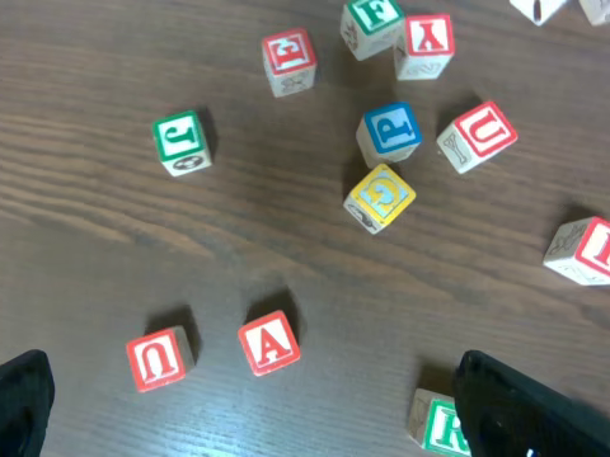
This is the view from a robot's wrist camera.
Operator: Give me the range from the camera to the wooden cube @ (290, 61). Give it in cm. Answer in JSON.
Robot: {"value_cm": 27.4}
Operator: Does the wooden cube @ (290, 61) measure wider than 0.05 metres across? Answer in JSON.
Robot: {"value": false}
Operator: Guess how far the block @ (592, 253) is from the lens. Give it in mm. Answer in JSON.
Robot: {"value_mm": 239}
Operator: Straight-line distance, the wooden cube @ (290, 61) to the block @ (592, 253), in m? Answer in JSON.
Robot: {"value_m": 0.217}
